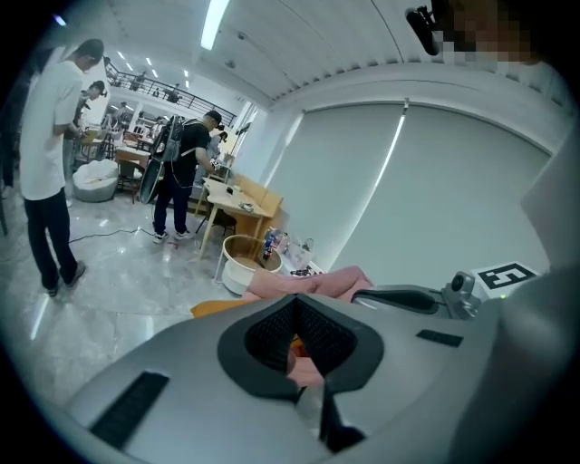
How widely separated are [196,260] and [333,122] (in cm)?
247.8

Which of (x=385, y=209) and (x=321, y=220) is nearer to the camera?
(x=385, y=209)

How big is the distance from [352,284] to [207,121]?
195.7 cm

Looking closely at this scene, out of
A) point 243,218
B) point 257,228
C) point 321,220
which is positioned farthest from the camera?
point 243,218

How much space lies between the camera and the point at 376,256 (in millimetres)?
1032

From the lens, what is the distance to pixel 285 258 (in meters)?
1.59

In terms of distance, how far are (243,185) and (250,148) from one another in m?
1.13

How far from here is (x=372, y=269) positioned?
1.04 m

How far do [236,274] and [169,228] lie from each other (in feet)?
4.20

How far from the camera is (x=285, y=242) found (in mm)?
1610

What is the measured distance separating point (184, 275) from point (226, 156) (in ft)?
12.27

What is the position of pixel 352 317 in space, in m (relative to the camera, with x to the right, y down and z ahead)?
(0.034, 0.051, 0.064)

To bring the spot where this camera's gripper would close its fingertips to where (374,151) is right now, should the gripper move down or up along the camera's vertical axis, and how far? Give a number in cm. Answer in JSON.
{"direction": "up", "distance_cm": 81.8}

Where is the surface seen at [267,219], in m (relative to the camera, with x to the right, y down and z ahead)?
(-0.310, -0.101, 1.780)

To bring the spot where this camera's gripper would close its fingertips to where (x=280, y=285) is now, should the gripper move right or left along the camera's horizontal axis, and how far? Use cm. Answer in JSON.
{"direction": "left", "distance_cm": 7.6}

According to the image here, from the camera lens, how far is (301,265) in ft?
4.83

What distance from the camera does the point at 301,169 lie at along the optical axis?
1.87 meters

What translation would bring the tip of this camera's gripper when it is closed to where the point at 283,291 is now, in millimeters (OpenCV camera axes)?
(-59, 346, 693)

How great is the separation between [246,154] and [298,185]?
6.523 feet

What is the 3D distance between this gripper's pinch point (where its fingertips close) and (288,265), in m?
1.43

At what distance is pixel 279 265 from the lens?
134.9 cm

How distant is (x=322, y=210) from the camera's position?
1.52 metres

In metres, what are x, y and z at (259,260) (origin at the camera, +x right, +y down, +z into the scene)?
(-0.386, 0.404, 1.611)

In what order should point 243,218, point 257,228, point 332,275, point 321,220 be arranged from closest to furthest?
point 332,275 < point 321,220 < point 257,228 < point 243,218

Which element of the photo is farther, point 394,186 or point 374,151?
point 374,151

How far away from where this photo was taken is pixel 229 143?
4.12 metres

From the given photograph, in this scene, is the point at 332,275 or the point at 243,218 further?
the point at 243,218
